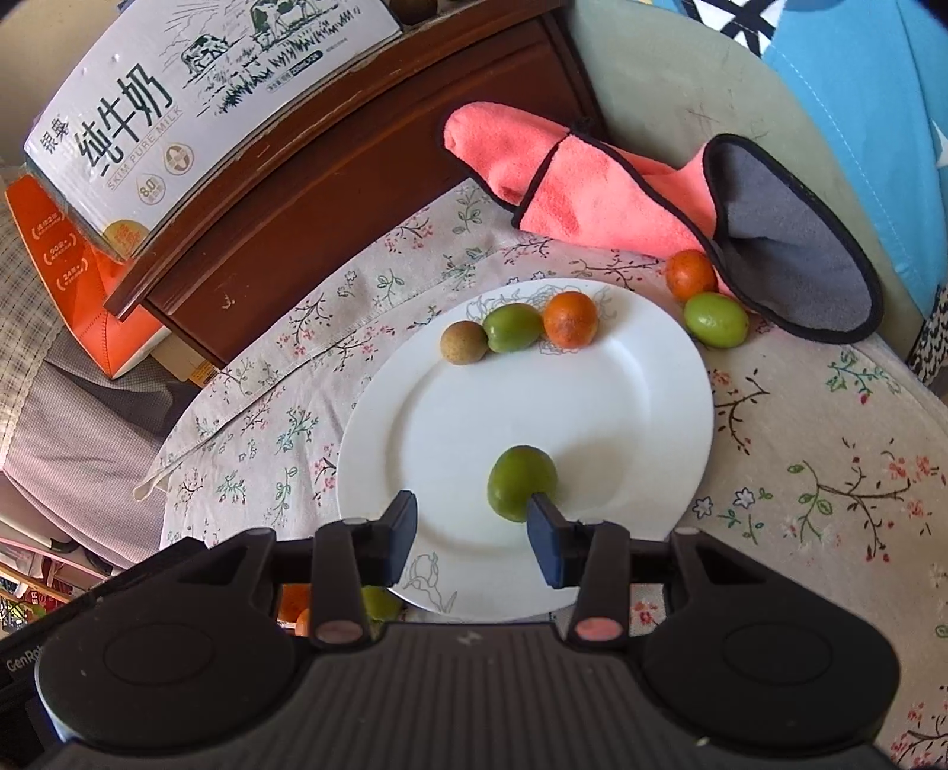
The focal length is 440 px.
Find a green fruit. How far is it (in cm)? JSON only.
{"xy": [525, 471], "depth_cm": 17.9}
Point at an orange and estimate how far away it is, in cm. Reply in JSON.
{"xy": [570, 316], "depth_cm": 22.3}
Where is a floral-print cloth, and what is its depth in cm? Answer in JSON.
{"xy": [824, 477], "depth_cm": 14.0}
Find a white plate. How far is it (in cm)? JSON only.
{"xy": [620, 413], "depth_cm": 20.7}
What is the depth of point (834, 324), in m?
0.16
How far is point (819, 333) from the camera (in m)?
0.16
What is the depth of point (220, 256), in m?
0.33
